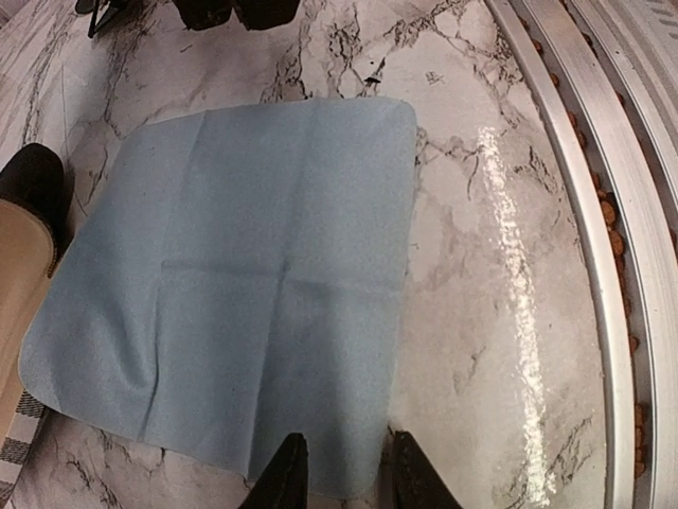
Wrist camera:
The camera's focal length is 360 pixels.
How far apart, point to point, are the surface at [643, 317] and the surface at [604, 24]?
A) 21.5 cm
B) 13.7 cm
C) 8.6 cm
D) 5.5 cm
B
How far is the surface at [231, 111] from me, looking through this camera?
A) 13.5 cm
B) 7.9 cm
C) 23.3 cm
A
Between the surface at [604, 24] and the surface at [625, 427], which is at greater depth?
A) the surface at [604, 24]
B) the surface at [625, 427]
A
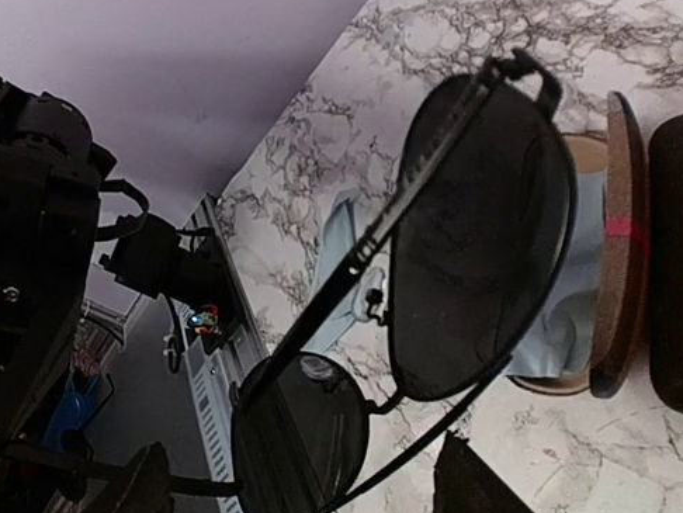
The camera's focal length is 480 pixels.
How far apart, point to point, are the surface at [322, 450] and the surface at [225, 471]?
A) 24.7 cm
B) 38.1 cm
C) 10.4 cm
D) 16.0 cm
B
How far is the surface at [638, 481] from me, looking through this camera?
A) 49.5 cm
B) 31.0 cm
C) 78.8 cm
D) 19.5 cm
D
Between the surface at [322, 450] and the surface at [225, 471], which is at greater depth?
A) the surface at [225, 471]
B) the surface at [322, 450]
A
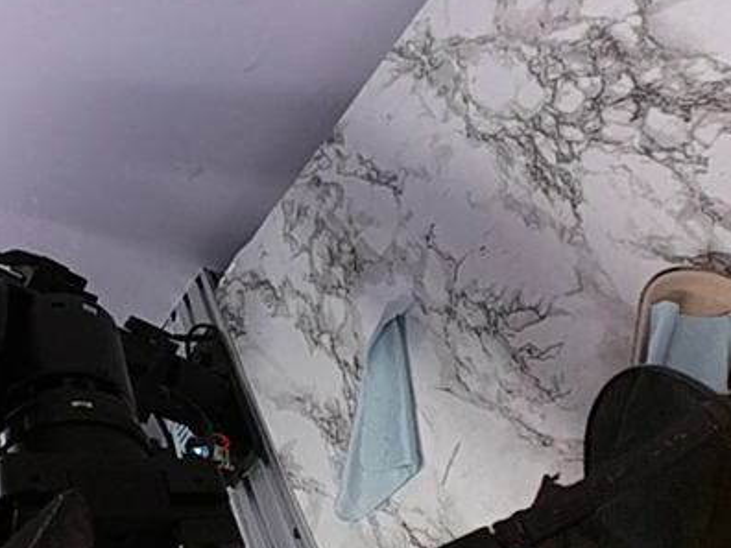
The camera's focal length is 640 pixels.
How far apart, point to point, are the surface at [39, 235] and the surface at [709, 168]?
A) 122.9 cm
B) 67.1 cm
B
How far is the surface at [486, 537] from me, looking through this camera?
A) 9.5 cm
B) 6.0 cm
A
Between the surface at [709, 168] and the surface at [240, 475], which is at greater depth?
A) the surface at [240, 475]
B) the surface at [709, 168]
A
